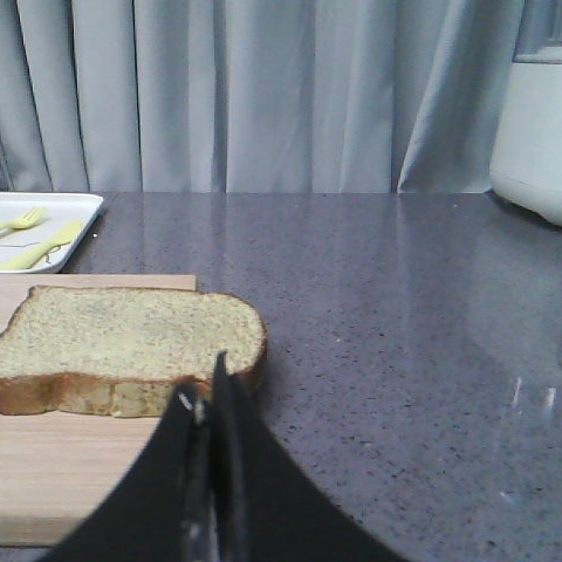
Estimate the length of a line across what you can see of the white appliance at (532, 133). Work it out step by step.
Physical size ~ 14.8 cm
Edge pixels: (532, 63), (532, 211)
Size in the image = 211 - 63 = 148 px
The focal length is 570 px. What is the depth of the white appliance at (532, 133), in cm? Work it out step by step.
Distance from the camera = focal length * physical size / size in the image = 570 * 14.8 / 148 = 57.0 cm
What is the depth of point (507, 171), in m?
0.637
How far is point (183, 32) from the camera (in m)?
0.722
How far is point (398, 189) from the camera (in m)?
0.764
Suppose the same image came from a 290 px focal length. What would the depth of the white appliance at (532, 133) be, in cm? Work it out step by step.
Distance from the camera = focal length * physical size / size in the image = 290 * 14.8 / 148 = 29.0 cm
